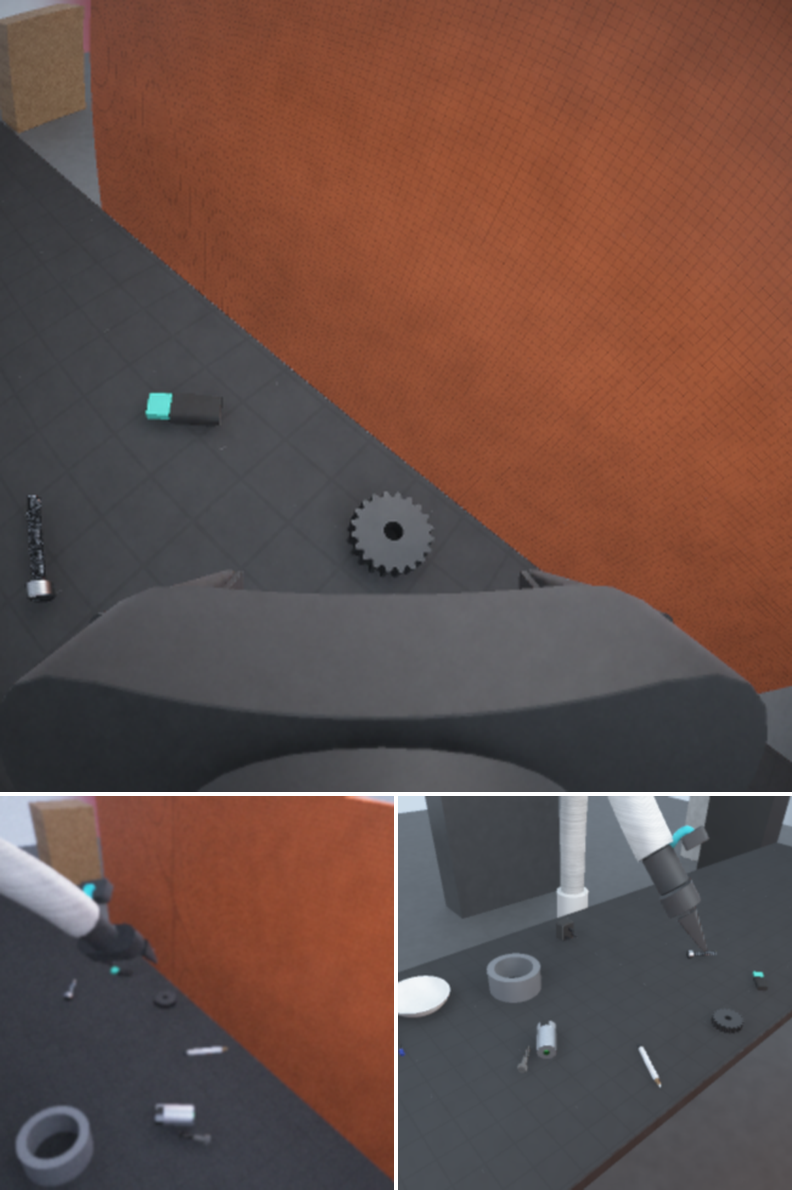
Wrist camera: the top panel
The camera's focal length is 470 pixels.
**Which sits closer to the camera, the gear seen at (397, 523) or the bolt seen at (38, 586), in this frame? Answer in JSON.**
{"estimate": "bolt"}

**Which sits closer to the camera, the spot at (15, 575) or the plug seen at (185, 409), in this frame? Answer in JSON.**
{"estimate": "spot at (15, 575)"}

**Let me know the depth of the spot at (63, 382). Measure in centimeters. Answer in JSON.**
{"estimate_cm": 29.5}

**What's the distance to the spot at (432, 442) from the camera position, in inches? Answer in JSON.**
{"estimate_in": 31.4}

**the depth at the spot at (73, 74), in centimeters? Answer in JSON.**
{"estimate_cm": 164.6}

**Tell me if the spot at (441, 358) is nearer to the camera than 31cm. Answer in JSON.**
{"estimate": false}

